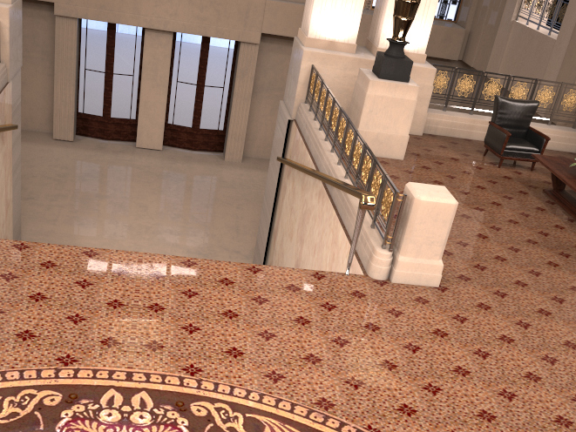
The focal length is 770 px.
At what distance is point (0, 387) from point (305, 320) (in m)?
2.38

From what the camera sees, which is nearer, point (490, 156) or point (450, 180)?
point (450, 180)

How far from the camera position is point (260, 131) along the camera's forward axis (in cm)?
1905

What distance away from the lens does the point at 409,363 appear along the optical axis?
5.63 metres

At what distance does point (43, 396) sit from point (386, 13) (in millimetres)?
8337

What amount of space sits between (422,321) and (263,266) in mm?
1445

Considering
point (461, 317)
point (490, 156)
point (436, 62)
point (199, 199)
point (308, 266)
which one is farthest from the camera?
point (436, 62)

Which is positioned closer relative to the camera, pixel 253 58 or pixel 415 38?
pixel 415 38

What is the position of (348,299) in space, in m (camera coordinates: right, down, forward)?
(0.51, 0.70, 6.43)

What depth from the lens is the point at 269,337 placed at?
563cm

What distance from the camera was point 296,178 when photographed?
10.6m

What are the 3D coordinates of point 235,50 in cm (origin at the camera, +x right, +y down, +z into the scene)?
(-121, -373, 1818)

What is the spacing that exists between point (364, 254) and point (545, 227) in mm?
2865

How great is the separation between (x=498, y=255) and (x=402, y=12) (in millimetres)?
3609

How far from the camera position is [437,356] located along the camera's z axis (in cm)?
580

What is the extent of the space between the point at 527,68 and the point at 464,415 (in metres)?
11.7

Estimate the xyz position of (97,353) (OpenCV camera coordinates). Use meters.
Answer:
(-1.28, 0.92, 5.04)

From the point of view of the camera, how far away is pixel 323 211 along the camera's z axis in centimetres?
880

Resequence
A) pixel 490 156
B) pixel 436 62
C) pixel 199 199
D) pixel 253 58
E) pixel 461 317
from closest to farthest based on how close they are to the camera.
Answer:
pixel 461 317 → pixel 490 156 → pixel 199 199 → pixel 253 58 → pixel 436 62

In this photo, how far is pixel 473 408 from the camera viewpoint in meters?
5.22

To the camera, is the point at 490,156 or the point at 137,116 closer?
the point at 490,156

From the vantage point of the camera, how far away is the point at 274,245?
11.8 m

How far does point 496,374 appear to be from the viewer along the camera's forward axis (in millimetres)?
5697
